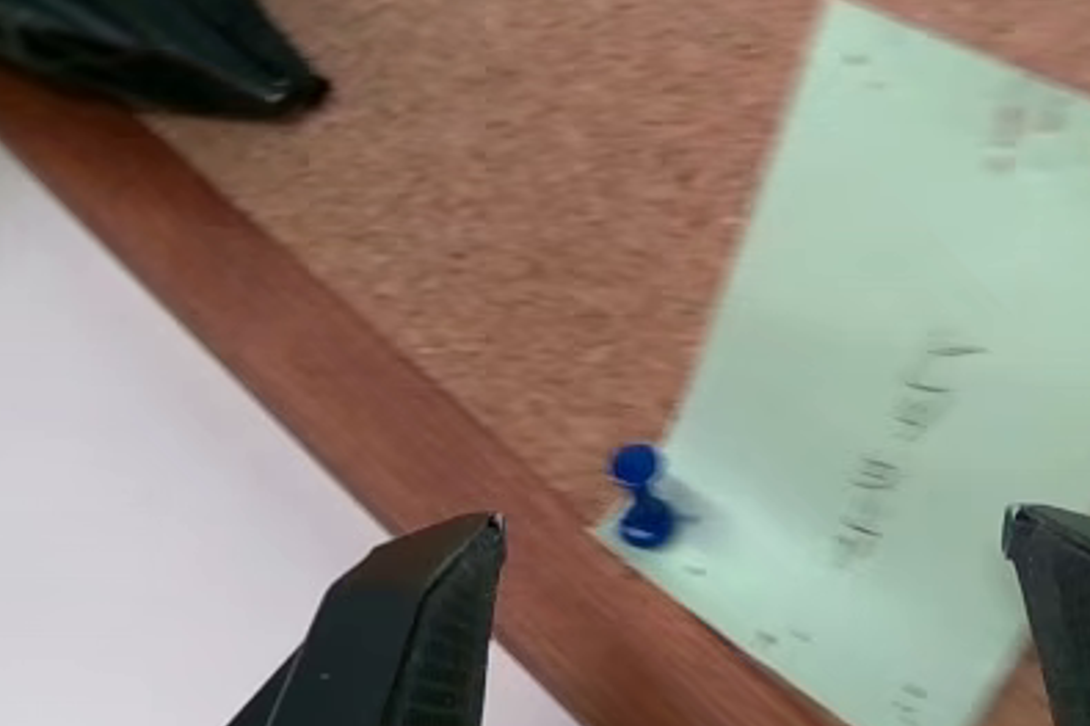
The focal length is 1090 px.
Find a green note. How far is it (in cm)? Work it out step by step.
Position in the image: (989, 266)
Endpoints: (806, 691), (1062, 86)
Size in the image = sqrt((1062 - 806)^2 + (691 - 86)^2) = 657 px
Real size ≈ 7.5 cm
Distance = focal length * real size / size in the image = 1090 * 7.5 / 657 = 12.4 cm
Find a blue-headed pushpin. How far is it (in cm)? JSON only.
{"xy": [647, 523], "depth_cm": 13.7}
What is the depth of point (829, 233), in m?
0.138
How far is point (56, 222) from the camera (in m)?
0.185
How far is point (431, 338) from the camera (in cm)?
15.6
